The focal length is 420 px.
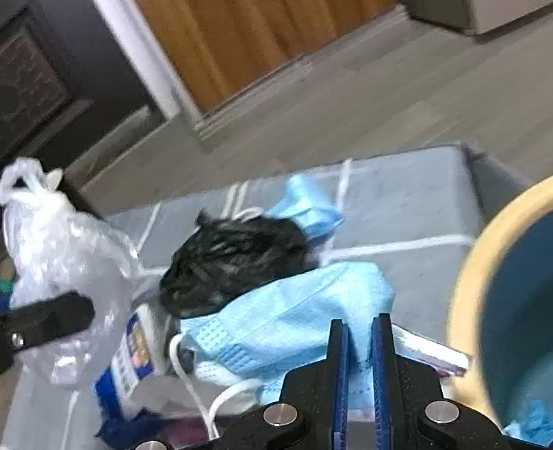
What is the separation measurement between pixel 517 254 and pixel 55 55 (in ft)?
4.69

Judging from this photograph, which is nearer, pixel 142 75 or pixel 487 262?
pixel 487 262

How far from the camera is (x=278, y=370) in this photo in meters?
0.14

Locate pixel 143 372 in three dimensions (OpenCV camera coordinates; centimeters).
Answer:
(-10.4, 10.8, 29.4)

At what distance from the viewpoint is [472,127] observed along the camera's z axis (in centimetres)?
69.0

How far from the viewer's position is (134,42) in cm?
111.9

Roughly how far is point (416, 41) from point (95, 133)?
1.09 m

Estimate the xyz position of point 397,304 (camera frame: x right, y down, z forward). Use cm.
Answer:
(8.3, 5.6, 28.1)

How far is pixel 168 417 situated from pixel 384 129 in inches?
27.30

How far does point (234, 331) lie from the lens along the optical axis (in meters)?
0.14

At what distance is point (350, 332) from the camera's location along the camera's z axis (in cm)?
11.8

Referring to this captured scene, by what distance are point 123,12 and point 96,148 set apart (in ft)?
1.67

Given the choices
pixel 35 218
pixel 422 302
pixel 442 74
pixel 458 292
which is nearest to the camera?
pixel 35 218

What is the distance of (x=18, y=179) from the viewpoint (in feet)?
0.64

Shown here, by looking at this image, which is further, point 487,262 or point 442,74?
point 442,74

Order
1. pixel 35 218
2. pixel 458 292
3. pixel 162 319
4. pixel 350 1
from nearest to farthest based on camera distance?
pixel 35 218 → pixel 458 292 → pixel 162 319 → pixel 350 1

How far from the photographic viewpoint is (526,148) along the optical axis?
1.985 ft

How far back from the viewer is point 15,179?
0.20 metres

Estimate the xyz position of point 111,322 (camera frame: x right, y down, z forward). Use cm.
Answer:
(-7.4, 4.2, 17.3)

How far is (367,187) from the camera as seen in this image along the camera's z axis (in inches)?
14.57

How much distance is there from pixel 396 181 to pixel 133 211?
0.34 meters

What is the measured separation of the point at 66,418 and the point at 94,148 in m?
1.21

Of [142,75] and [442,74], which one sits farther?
[142,75]
